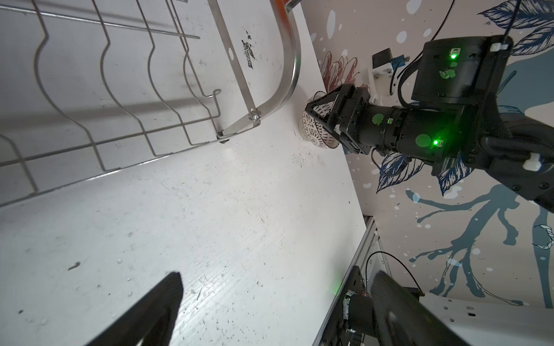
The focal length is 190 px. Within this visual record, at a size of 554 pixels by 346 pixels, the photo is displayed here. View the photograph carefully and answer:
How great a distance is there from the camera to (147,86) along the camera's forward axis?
0.21 m

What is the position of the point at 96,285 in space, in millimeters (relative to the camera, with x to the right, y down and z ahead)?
(-148, 90, 160)

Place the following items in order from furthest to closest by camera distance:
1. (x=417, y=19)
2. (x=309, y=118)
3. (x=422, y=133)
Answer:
1. (x=417, y=19)
2. (x=309, y=118)
3. (x=422, y=133)

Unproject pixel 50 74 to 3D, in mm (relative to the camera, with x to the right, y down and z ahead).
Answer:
(-186, -72, 159)

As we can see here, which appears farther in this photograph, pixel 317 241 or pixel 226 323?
pixel 317 241

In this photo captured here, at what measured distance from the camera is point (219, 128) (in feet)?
0.90

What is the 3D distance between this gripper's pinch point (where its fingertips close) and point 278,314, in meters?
0.25

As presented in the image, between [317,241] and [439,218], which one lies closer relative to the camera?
[317,241]

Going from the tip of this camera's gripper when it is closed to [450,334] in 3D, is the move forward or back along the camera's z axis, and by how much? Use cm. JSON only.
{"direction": "back", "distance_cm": 3.5}

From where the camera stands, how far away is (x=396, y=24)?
48.5 centimetres

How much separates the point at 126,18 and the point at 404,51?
1.884 ft

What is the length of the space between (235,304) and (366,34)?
0.65 meters

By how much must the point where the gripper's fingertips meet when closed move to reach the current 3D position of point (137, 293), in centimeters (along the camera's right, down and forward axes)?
(-12.7, 5.6, 8.4)

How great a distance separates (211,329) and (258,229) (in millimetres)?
123

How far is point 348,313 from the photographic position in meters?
0.40

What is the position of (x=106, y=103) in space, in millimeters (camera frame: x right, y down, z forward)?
(-161, -57, 183)

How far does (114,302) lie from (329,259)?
0.37 meters

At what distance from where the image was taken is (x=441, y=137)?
0.22 meters

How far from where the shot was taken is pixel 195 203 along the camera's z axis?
0.757 ft

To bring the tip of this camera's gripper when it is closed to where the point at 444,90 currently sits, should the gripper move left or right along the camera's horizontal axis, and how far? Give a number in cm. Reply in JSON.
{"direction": "right", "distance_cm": 18.0}

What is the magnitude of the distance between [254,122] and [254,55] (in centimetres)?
20.9

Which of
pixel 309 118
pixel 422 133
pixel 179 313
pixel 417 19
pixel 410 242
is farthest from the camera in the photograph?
pixel 410 242

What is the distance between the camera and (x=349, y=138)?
0.29 metres

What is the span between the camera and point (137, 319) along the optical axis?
0.216 ft

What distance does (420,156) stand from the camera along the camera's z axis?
0.24 metres

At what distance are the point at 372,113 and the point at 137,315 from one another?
0.31 meters
